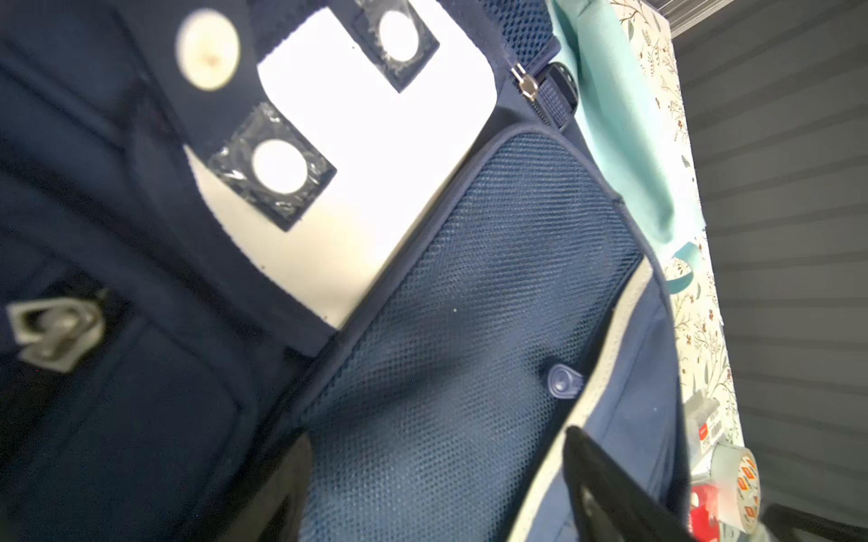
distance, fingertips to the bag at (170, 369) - 0.073 m
